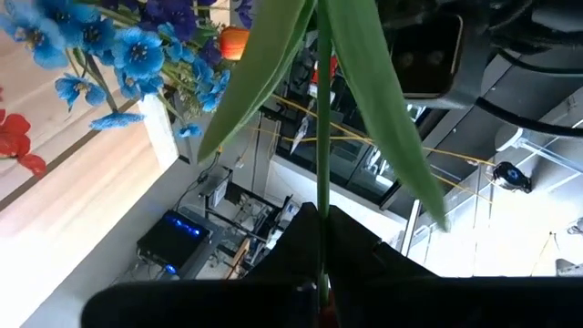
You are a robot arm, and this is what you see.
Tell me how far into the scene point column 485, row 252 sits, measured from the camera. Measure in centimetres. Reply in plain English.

Point column 485, row 252 lies at roughly 309.7 cm from the camera.

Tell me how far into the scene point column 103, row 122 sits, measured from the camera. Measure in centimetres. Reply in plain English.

Point column 103, row 122 lies at roughly 21.3 cm from the camera.

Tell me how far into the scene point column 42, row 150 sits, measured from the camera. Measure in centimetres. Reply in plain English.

Point column 42, row 150 lies at roughly 48.2 cm from the camera.

